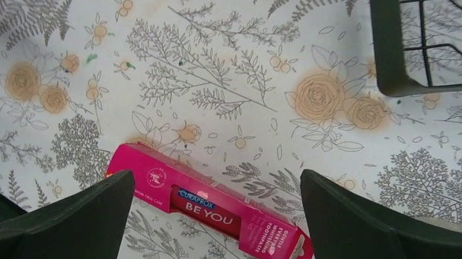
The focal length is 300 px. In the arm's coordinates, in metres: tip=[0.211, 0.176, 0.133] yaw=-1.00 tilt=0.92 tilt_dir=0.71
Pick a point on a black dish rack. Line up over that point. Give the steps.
Black dish rack: pixel (417, 19)
Spot straight below the gripper: (240, 165)
Error right in the picture ≈ 0.142 m
Error up in the picture ≈ 0.118 m
Picture right, in the arm's axes = (cos(yaw), sin(yaw)) = (cos(-1.00), sin(-1.00)) = (0.540, -0.841)
Picture up, in the arm's axes = (-sin(yaw), cos(yaw)) = (0.841, 0.540)
Move = error right × picture right + error up × picture up = 0.142 × (0.540, -0.841) + 0.118 × (0.841, 0.540) = (0.176, -0.056) m
Target = tip + move = (0.211, 0.176) + (0.176, -0.056) = (0.387, 0.120) m
Length of the move = √(0.176² + (-0.056)²) = 0.185 m
Lined up before moving (within 0.02 m)? 0.185 ≥ 0.02, so no
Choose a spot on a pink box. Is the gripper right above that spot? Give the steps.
Pink box: pixel (173, 187)
Spot straight below the gripper: (240, 165)
Error right in the picture ≈ -0.050 m
Error up in the picture ≈ -0.018 m
Picture right, in the arm's axes = (cos(yaw), sin(yaw)) = (cos(-1.00), sin(-1.00)) = (0.540, -0.841)
Picture up, in the arm's axes = (-sin(yaw), cos(yaw)) = (0.841, 0.540)
Move = error right × picture right + error up × picture up = -0.050 × (0.540, -0.841) + (-0.018) × (0.841, 0.540) = (-0.042, 0.032) m
Target = tip + move = (0.211, 0.176) + (-0.042, 0.032) = (0.169, 0.208) m
Length of the move = √((-0.042)² + 0.032²) = 0.053 m
Lined up (within 0.02 m)? 0.053 ≥ 0.02, so no
